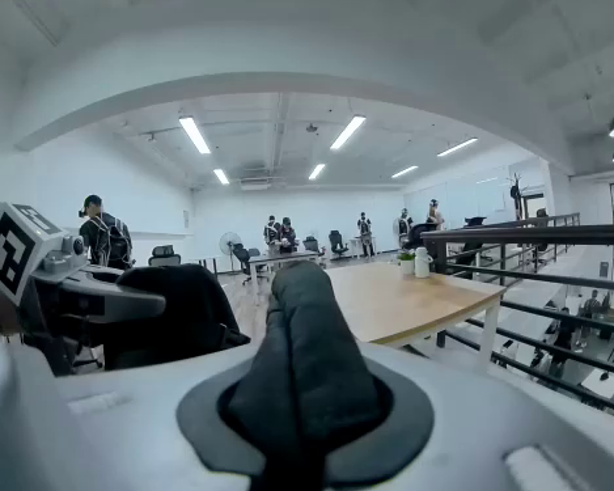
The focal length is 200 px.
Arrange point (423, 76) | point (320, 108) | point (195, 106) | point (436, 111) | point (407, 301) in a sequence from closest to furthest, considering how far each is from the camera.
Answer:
point (407, 301), point (423, 76), point (436, 111), point (195, 106), point (320, 108)

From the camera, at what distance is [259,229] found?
20.134 ft

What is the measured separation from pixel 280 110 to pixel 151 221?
3.532m

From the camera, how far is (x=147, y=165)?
3.435 metres

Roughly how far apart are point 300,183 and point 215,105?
3.588 metres

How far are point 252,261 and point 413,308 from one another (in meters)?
2.930

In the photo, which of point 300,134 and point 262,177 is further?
point 262,177

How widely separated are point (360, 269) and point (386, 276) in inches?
15.31

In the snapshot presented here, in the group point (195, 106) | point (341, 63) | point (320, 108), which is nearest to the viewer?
point (341, 63)

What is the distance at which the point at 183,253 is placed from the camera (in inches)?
208.01

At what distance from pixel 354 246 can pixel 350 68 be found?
18.310 ft

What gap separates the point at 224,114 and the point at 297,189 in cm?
342.8

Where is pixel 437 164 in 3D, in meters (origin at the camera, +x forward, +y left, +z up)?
(5.351, -4.185, 2.574)

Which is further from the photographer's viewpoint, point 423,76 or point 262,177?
point 262,177

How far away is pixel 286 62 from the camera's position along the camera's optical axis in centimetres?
100.8

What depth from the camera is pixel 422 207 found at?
19.602 ft

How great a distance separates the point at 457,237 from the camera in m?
1.087

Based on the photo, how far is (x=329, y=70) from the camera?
3.508 ft

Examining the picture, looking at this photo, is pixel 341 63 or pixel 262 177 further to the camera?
pixel 262 177

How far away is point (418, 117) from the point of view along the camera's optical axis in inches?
145.74

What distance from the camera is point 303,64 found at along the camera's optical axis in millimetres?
1032

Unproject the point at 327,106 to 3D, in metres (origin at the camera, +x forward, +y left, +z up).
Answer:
(3.335, -0.400, 2.687)

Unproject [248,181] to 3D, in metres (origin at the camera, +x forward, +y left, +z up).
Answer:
(5.821, 1.828, 1.979)
